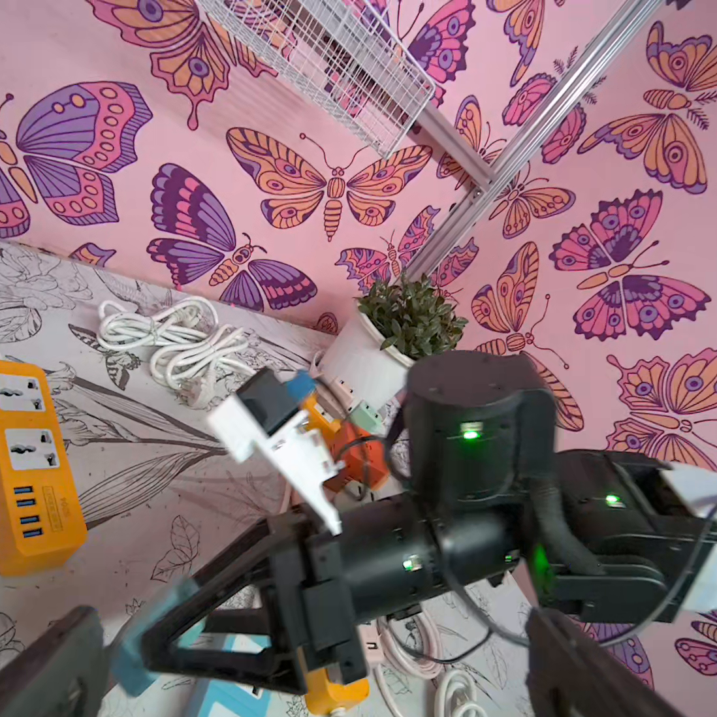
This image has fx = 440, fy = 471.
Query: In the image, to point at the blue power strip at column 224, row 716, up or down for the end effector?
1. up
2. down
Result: 2.
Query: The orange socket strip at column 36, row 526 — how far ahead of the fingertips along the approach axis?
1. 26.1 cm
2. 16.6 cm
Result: 2.
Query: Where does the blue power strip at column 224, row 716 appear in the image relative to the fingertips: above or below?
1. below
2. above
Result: 1.
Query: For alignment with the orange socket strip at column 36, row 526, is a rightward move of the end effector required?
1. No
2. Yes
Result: 1.
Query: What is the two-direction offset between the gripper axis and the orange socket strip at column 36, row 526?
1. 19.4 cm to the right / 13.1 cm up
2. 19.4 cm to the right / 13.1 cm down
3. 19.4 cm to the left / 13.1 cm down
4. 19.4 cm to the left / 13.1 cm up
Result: 3.
